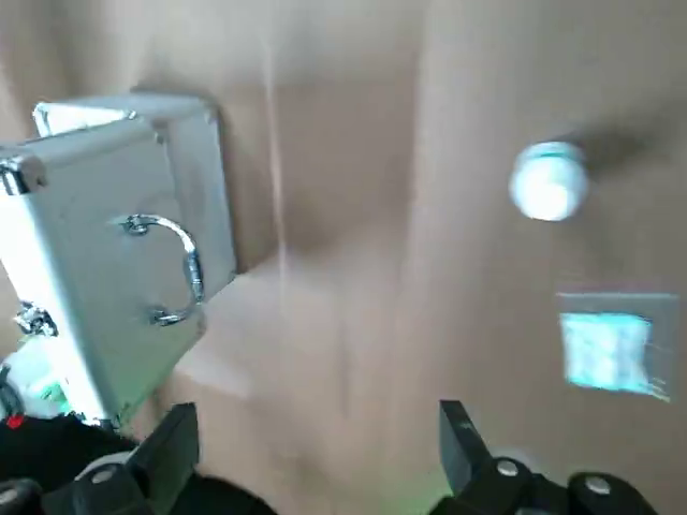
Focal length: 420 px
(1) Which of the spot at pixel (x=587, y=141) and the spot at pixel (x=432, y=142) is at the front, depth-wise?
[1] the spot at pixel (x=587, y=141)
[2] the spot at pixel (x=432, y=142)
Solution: [1] the spot at pixel (x=587, y=141)
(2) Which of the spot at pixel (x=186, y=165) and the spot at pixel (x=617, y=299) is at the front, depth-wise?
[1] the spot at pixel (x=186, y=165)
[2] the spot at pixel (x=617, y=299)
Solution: [2] the spot at pixel (x=617, y=299)
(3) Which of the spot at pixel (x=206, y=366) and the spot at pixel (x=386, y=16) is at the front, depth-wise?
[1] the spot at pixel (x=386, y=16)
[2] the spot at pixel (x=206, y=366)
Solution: [1] the spot at pixel (x=386, y=16)
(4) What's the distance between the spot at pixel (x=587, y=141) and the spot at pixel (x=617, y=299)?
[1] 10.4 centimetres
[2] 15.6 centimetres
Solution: [2] 15.6 centimetres
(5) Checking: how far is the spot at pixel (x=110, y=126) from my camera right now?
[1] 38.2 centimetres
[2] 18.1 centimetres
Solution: [1] 38.2 centimetres
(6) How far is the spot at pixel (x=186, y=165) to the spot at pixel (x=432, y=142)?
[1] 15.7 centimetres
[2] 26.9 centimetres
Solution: [2] 26.9 centimetres
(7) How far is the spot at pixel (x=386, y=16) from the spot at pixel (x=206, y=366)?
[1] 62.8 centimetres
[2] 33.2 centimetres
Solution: [1] 62.8 centimetres
